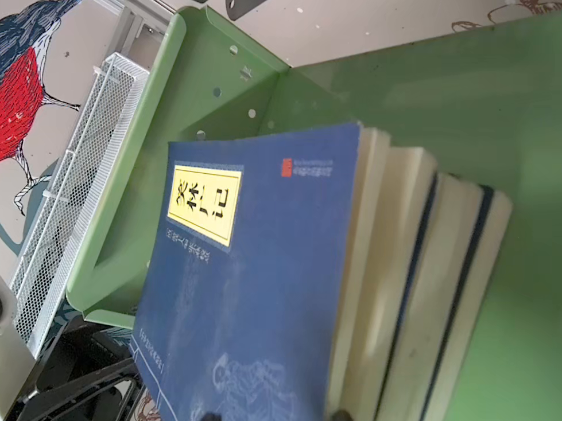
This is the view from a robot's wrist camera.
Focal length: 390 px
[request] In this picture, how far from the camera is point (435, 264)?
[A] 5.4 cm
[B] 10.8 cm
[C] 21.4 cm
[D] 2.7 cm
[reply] B
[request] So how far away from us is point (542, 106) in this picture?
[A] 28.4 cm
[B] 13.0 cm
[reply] B
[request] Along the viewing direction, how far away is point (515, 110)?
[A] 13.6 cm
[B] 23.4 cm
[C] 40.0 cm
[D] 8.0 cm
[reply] A
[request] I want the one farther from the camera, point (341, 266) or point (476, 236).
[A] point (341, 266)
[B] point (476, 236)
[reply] B
